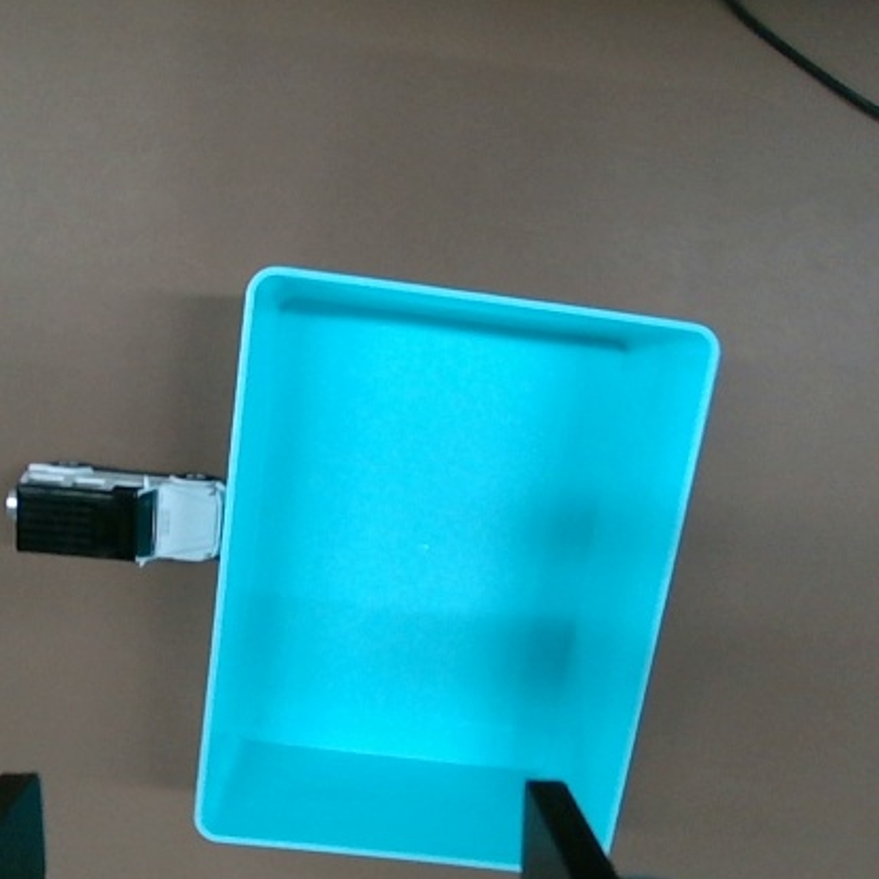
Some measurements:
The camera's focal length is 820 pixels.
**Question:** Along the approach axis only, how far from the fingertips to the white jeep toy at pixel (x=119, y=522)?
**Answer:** 0.306 m.

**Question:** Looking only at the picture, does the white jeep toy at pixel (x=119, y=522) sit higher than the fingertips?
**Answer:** Yes.

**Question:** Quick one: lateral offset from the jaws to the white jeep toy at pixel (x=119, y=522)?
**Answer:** Left by 0.114 m.

